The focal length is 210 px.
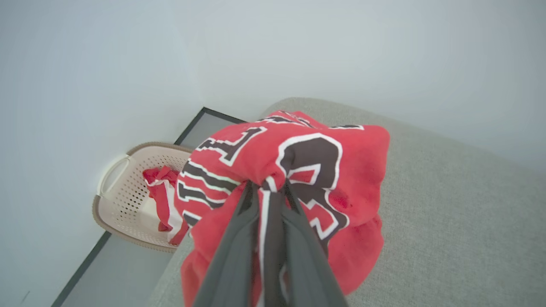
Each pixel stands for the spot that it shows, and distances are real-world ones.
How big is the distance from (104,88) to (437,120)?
687 millimetres

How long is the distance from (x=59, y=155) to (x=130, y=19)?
11.98 inches

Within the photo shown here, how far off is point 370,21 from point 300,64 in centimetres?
16.6

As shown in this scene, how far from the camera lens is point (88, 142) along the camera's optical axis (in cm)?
44.0

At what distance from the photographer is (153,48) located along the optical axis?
1.582ft

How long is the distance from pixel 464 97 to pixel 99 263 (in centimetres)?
90.2

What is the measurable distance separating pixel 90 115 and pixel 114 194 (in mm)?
207

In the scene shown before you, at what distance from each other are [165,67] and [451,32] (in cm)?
59.4

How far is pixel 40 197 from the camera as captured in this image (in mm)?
390

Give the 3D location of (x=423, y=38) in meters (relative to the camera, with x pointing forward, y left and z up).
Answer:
(0.327, -0.243, 0.176)

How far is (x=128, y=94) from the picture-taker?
0.48 meters

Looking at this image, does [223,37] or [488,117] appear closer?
[488,117]

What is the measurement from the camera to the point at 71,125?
396 millimetres

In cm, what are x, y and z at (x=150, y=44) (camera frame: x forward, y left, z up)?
(47.1, 27.9, 23.6)

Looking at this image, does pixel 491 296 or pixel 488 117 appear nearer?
pixel 491 296

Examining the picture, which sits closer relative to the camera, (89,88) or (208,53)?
(89,88)

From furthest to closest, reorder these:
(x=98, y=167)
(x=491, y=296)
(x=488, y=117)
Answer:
1. (x=98, y=167)
2. (x=488, y=117)
3. (x=491, y=296)

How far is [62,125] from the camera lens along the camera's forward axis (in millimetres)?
382

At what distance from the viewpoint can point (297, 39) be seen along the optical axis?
43.8 cm

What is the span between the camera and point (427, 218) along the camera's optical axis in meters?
0.27

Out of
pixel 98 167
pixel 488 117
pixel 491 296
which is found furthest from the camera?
pixel 98 167

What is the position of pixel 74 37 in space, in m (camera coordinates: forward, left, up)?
(0.341, 0.339, 0.189)

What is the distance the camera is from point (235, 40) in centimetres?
51.8
